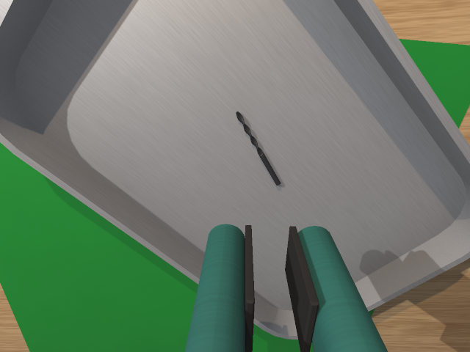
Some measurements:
Say how far the tool tip is from the point at x=14, y=199. Give it in inches. No need to be exact. Write numbers in words. -> seven inches
Looking at the image, how far left or right of the fingertips is the point at x=468, y=249? Give it in inches. No need to be exact. Write numbers in words. -> right five inches
What move in the plane normal to the approach direction makes the tool tip face the point at x=309, y=17 head-on? Give it in inches. No need to be exact. Write numbers in words. -> right one inch and up three inches
4 inches forward along the gripper axis — would that still leave it short of the drill bit? (Y/N) -> N
gripper axis vs the drill bit: inside 1 inch? (Y/N) -> Y
Should the jaws be shifted right to match up with the tray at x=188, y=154? (Y/N) -> N
Give the along-axis distance from the fingertip plane to the point at x=309, y=17. Give it in inches. No need to be exact. Write numbers in words. -> three inches
how far do the fingers have to go forward to get to the point at x=468, y=249
Give it in inches. No need to be exact. Write numbers in words. -> two inches
